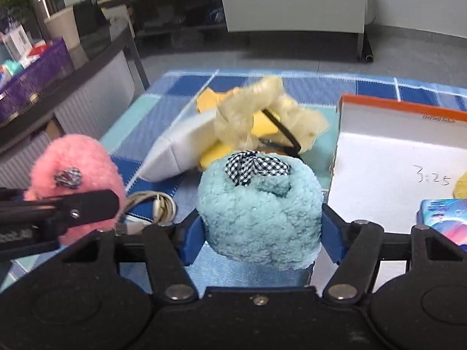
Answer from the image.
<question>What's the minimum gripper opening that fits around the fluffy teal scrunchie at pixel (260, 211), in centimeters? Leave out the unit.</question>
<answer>5.6</answer>
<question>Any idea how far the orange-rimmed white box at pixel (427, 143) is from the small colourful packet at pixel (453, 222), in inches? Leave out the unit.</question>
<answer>4.8</answer>
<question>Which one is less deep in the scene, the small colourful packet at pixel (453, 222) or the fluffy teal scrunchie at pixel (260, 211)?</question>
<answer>fluffy teal scrunchie</answer>
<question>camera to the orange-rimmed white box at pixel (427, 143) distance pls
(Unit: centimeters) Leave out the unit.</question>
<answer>27.2</answer>
